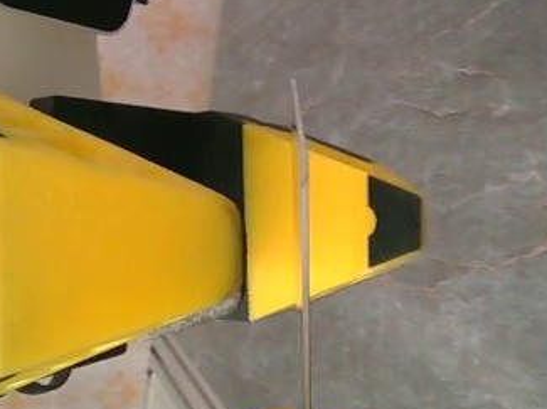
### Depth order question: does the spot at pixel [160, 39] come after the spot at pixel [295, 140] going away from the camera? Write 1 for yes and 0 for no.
1

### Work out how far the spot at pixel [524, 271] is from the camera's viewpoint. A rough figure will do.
About 11 inches

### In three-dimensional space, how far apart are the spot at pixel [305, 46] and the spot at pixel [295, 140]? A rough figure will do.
About 13 inches

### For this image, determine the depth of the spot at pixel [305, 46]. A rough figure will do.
About 19 inches

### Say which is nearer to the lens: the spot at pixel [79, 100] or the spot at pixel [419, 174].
The spot at pixel [79, 100]

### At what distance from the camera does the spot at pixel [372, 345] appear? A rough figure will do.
About 15 inches

